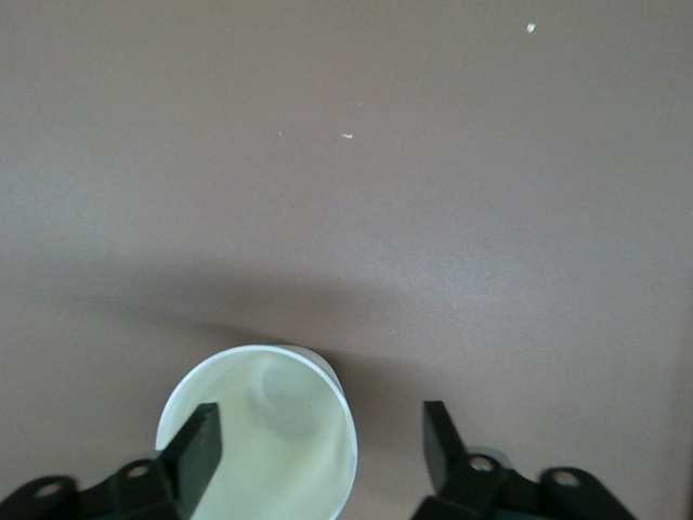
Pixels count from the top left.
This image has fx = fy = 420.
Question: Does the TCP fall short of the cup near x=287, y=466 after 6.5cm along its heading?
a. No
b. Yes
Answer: a.

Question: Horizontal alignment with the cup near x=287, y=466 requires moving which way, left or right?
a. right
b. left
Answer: b.

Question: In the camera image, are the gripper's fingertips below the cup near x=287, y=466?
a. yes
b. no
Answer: b.

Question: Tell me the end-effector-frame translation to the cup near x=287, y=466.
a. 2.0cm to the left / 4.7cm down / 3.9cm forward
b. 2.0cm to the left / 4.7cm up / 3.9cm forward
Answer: a.

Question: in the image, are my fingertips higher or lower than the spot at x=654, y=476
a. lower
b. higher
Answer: b.

